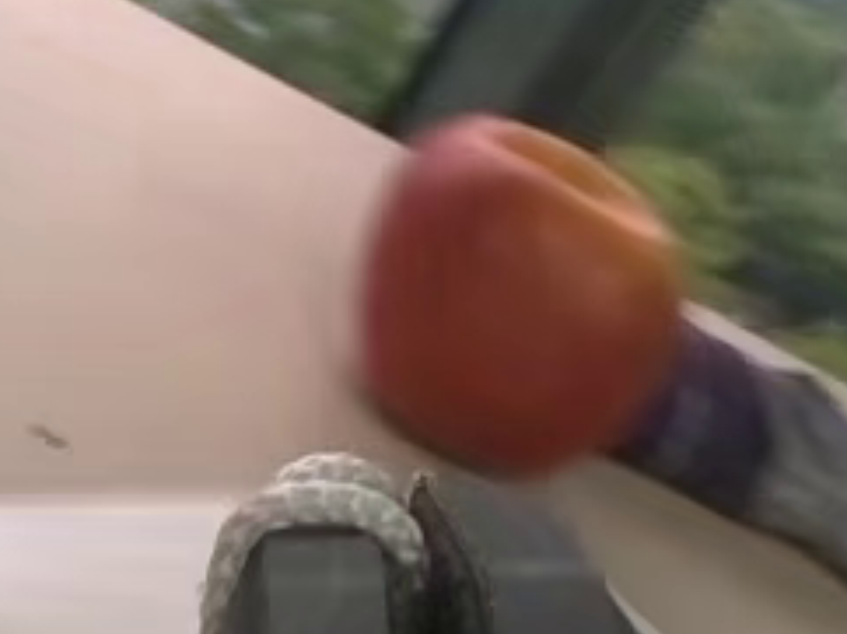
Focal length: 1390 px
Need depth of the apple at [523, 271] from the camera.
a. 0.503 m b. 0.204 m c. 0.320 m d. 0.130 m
c
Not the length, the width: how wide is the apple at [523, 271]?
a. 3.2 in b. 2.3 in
a
